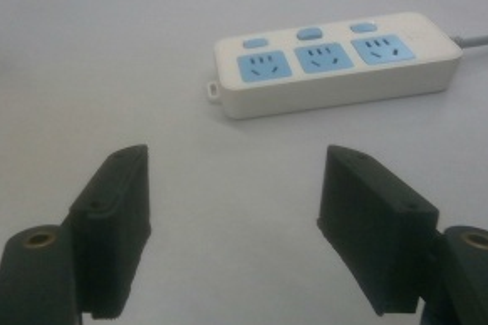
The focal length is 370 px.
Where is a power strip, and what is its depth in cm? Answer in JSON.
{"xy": [383, 57], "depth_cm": 24.9}
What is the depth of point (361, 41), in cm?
26.6
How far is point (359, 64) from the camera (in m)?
0.248
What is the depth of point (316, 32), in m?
0.279
